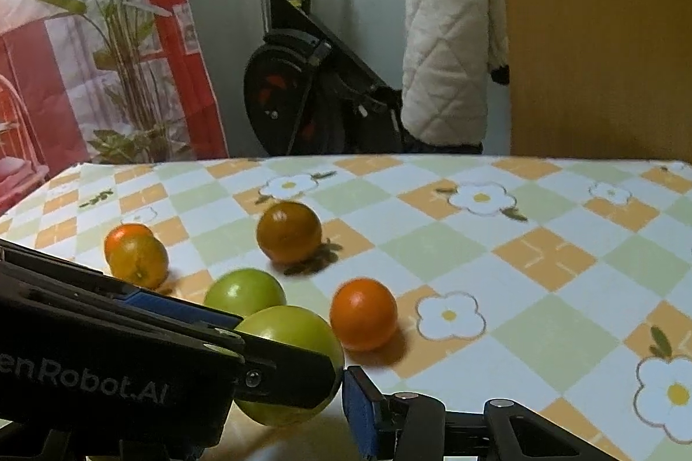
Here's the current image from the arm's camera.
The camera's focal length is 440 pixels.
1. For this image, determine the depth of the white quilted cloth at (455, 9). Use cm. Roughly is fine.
57 cm
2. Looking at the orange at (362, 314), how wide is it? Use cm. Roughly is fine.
3 cm
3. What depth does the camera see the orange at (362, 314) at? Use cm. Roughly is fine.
21 cm
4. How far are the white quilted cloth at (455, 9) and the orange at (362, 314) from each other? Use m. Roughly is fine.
0.62 m
